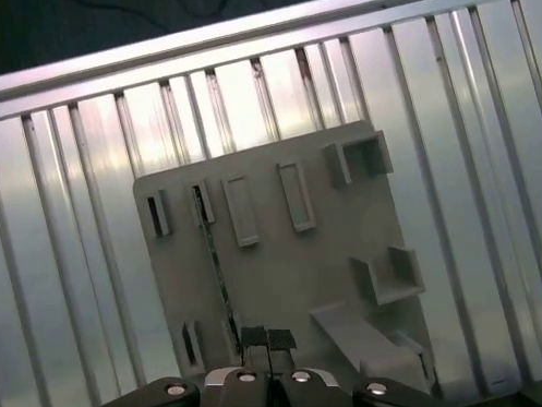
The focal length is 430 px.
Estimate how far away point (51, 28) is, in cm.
117.8
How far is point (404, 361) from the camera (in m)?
0.22
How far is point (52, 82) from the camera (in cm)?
36.3
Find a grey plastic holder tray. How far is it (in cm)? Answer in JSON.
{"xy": [301, 218], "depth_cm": 34.8}
